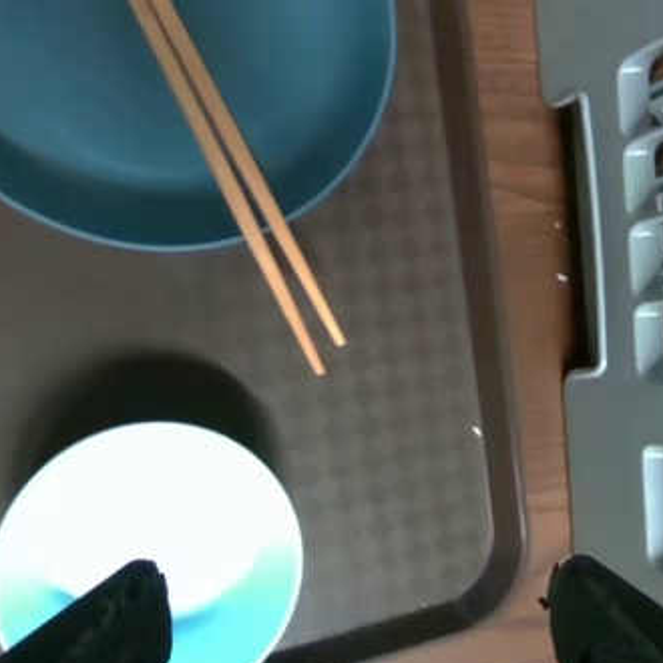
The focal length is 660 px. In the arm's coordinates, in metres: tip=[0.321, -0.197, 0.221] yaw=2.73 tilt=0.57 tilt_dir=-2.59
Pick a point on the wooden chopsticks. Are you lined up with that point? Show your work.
Wooden chopsticks: pixel (248, 224)
Spot straight below the gripper: (196, 445)
Offset right in the picture ≈ 0.017 m
Offset up in the picture ≈ 0.089 m
Picture right, in the arm's axes = (cos(yaw), sin(yaw)) = (cos(2.73), sin(2.73)) = (-0.916, 0.400)
Picture up, in the arm's axes = (-sin(yaw), cos(yaw)) = (-0.400, -0.916)
Move = offset right × picture right + offset up × picture up = 0.017 × (-0.916, 0.400) + 0.089 × (-0.400, -0.916) = (-0.051, -0.075) m
Target = tip + move = (0.321, -0.197) + (-0.051, -0.075) = (0.270, -0.272) m
Distance to move = √((-0.051)² + (-0.075)²) = 0.091 m
Lined up (within 0.02 m)? 0.091 ≥ 0.02, so no
